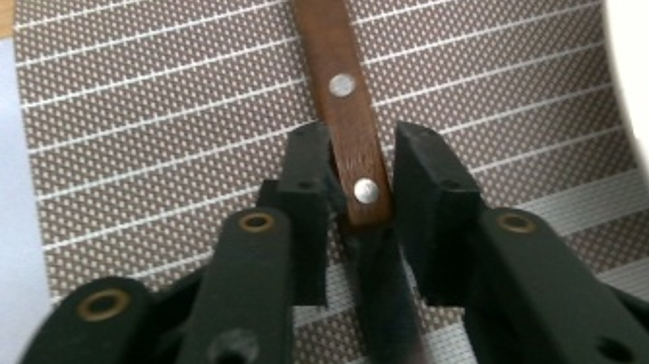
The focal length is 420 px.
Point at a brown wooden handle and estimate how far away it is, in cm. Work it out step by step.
Pixel: (322, 18)
Edge pixels: (310, 79), (359, 66)
Size in pixels = sqrt((359 - 310)^2 + (79 - 66)^2) = 51 px
True size ≈ 1.2 cm
Depth = focal length * true size / size in pixels = 420 * 1.2 / 51 = 9.9 cm
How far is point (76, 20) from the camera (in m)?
0.121
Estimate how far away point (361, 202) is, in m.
0.092
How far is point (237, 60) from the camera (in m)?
0.119
